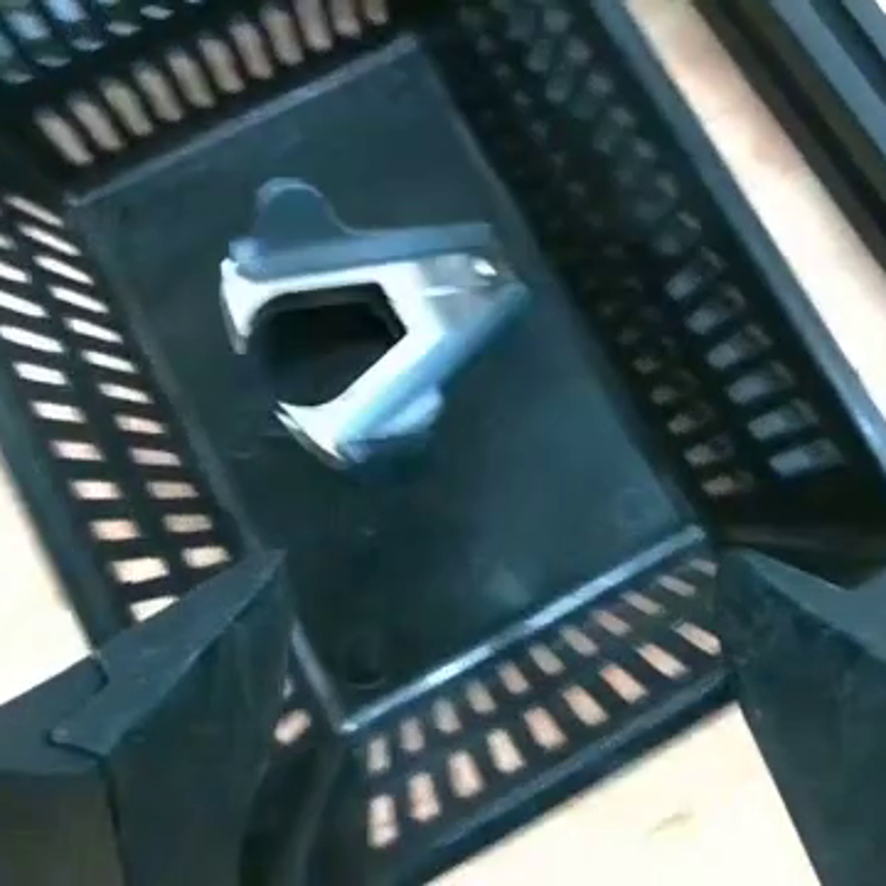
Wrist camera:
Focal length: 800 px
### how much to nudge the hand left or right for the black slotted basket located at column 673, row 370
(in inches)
Right 1.4in

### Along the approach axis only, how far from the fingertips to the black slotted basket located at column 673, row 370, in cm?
5.3cm

